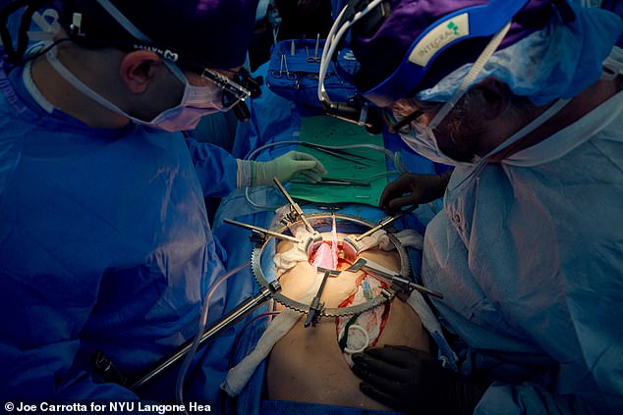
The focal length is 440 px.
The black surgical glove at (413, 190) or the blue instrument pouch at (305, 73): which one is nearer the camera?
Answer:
Pretty sure it's the black surgical glove.
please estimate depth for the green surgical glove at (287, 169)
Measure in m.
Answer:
That's 0.92 m.
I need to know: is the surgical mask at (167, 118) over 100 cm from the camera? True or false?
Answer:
false
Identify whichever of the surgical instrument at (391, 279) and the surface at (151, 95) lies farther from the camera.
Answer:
The more distant is the surgical instrument at (391, 279).
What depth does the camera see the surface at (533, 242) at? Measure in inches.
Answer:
It's about 22 in away.
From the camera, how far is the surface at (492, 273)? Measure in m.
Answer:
Estimated at 0.61 m.
